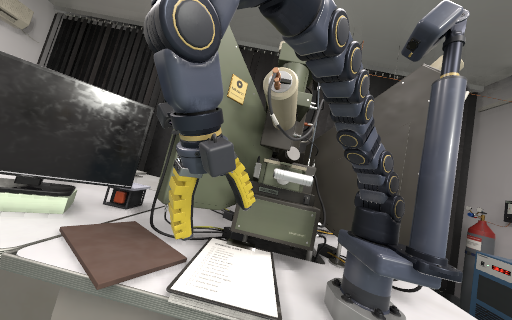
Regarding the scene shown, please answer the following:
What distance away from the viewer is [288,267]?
61.3cm

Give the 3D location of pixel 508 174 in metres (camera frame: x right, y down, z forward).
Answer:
(2.956, 0.170, 2.118)

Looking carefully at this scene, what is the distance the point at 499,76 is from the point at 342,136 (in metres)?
3.724

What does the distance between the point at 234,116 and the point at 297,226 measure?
18.11 inches

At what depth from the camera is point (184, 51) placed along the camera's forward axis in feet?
0.400

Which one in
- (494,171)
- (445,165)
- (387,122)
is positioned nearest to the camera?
(445,165)

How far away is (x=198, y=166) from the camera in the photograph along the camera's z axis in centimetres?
16.1

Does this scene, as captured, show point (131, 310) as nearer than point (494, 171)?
Yes

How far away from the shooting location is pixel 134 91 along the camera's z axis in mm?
2793

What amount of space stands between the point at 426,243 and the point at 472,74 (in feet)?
11.666

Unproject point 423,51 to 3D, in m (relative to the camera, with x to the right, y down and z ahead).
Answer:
(0.386, -0.250, 0.417)

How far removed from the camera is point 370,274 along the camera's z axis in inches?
15.86

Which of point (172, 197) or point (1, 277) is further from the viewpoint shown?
point (1, 277)

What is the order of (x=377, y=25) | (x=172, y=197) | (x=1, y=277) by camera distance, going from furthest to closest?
(x=377, y=25) → (x=1, y=277) → (x=172, y=197)

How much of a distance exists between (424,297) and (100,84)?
4.221 m

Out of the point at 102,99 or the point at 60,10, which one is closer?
the point at 102,99

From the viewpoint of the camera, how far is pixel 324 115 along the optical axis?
2.630 m

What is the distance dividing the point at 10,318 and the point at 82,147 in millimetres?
943

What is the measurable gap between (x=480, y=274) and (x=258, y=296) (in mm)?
2623

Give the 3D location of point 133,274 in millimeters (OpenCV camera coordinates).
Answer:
(-263, 246, 389)

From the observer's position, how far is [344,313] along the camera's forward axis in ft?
1.291

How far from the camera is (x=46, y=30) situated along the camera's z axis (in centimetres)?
291.2

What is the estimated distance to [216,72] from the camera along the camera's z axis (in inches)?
5.70
